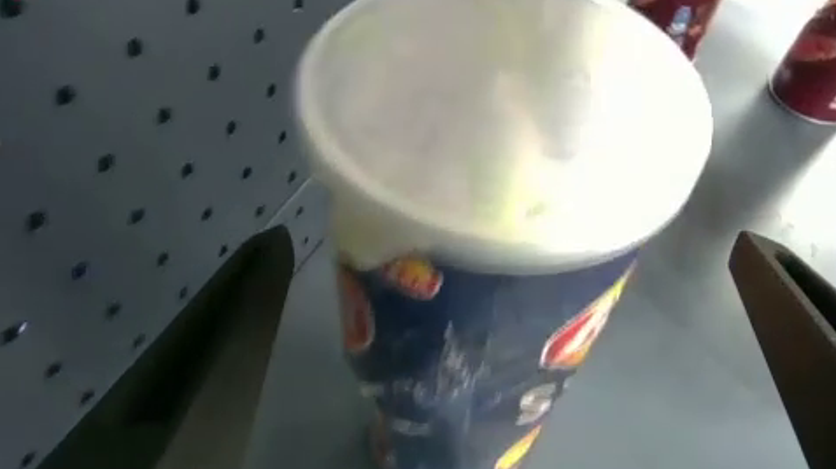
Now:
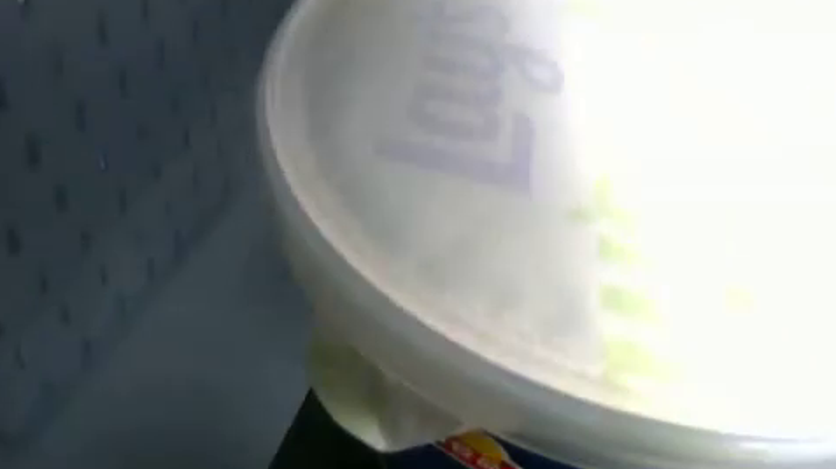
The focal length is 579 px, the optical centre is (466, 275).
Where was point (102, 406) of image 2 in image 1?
[299, 334]
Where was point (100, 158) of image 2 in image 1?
hidden
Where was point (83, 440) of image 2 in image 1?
[284, 362]
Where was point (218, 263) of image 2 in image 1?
hidden
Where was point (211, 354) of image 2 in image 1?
hidden
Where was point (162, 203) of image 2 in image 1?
hidden
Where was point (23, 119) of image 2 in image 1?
[278, 57]
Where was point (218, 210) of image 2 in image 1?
hidden
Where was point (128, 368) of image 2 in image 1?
[319, 301]
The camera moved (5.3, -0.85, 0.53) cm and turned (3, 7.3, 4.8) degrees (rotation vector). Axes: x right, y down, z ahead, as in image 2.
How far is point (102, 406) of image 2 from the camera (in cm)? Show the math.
Match in image 1: (299, 334)
Lens distortion: small
With the camera's turn undone = (299, 334) rotated by (-3, -7.3, -4.8) degrees = (221, 386)
Disparity in x = 221 − 102 = 119 px
Pixels from centre = 221 − 466 = -245 px
Depth = (focal length × move right − pixels from centre × move ahead) / disparity = (579 × 5.3 − (-245) × 0.53) / 119 = (3068.7 − (-129.85)) / 119 = 3198.55 / 119 = 26.9 cm
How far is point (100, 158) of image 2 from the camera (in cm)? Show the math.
Match in image 1: hidden, so can't triangulate
Depth ≈ 24.5 cm
